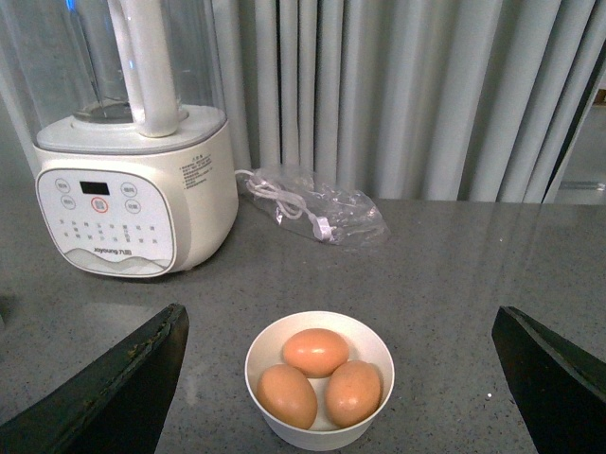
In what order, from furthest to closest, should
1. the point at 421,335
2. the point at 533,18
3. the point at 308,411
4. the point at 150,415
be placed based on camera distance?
the point at 533,18 → the point at 421,335 → the point at 308,411 → the point at 150,415

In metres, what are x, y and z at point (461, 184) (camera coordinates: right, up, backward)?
(0.293, 0.087, -0.697)

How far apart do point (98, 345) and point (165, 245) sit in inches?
4.66

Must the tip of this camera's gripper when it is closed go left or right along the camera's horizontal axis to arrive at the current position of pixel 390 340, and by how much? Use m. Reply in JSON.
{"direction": "right", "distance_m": 0.080}

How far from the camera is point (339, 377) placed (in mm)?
295

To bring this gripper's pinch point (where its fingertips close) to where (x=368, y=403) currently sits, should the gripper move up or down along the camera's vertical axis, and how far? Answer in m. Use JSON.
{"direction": "down", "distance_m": 0.105}

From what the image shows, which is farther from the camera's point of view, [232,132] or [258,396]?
[232,132]

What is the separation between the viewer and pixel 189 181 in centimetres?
39.8

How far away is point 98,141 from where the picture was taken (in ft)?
1.230

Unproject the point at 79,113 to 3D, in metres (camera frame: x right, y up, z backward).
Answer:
(-0.255, 0.135, -0.424)

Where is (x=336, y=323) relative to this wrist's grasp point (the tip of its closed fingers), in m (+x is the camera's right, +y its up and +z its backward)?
(0.022, -0.062, -0.245)

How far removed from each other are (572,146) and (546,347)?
2.236 ft

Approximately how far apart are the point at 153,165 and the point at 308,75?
0.306 meters

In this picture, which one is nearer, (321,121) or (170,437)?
(170,437)

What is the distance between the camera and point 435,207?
650 mm

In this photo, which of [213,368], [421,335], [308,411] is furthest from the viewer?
[421,335]

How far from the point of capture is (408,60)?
0.559 metres

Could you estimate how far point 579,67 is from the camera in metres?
0.538

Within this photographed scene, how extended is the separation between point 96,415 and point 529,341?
0.296 ft

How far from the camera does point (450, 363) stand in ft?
1.175

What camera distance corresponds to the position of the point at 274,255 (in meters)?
0.516

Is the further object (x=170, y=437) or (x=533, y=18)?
(x=533, y=18)

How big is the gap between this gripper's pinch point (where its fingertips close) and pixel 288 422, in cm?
20.9

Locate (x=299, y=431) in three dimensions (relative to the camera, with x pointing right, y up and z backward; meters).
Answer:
(-0.003, -0.137, -0.257)

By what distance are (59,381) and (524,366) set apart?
0.385 m

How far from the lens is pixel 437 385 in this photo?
337 mm

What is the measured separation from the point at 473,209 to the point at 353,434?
489 millimetres
